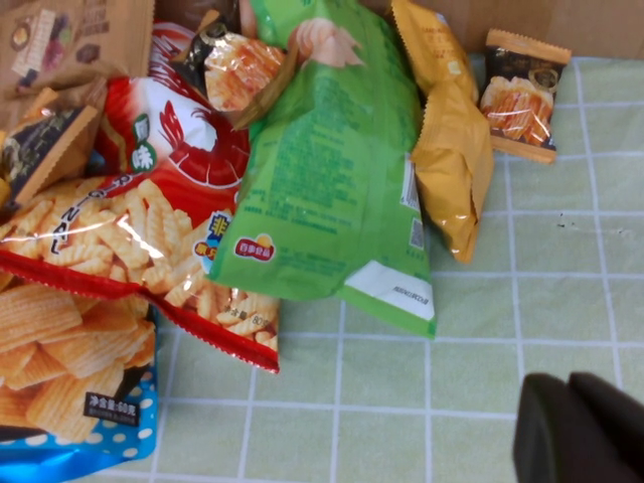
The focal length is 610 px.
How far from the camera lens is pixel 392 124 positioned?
331 millimetres

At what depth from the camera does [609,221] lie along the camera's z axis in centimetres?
37.8

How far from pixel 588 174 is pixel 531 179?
35 mm

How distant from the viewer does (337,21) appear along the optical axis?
1.076ft

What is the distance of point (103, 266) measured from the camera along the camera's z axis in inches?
13.35

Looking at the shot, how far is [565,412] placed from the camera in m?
0.098

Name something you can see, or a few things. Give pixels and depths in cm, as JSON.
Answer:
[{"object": "red shrimp-chip bag", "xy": [170, 200], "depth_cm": 34.6}, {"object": "green bag", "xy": [322, 180], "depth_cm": 29.5}]

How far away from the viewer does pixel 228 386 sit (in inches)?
13.92

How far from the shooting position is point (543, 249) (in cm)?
37.3

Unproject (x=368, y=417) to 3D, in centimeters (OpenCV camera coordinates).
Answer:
(2.7, 9.0, 33.8)

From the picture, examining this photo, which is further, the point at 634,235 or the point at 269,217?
the point at 634,235

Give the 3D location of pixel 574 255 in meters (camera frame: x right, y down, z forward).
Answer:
(0.153, 0.000, 0.370)

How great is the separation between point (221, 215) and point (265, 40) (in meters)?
0.099

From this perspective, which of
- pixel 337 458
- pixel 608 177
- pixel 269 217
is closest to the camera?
pixel 269 217

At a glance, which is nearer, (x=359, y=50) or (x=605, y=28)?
(x=359, y=50)

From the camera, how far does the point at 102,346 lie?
1.096 feet

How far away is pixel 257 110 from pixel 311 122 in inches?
1.45

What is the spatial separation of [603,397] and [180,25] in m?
0.353
